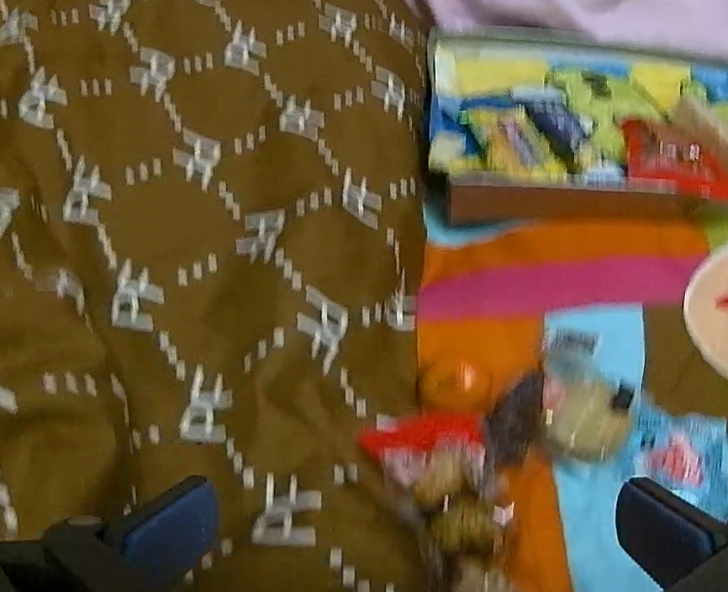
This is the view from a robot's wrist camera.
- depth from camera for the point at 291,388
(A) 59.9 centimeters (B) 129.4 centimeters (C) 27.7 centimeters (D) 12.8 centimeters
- C
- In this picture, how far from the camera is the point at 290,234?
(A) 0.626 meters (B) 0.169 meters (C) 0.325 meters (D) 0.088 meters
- C
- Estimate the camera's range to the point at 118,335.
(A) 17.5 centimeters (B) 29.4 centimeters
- B
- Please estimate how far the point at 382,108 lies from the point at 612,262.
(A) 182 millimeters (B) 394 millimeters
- A
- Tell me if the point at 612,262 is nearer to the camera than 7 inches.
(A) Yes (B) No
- B
